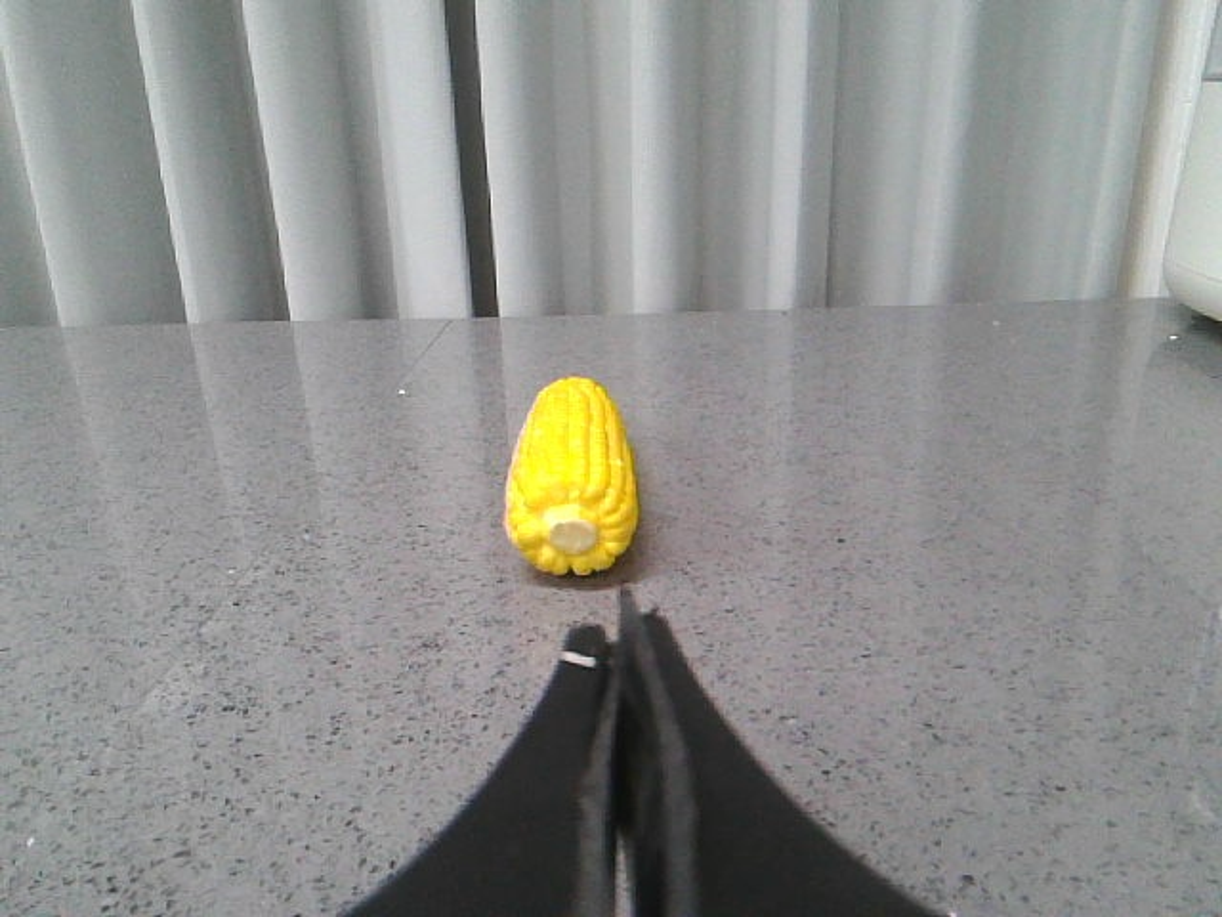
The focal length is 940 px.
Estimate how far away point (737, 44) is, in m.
0.704
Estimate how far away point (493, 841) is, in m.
0.070
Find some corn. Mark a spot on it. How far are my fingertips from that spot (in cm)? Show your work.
Where the fingertips would meet: at (629, 694), depth ≈ 11.7 cm
Corn: at (569, 488), depth ≈ 34.2 cm
Forward = object depth - fingertip depth = 34.2 - 11.7 = 22.5 cm
Right of the fingertips ≈ -1.6 cm
Down from the fingertips ≈ -1.3 cm
Total distance = √(forward² + right² + down²) = √(22.5² + (-1.6)² + (-1.3)²) = 22.6 cm
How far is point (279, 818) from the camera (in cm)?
24.5
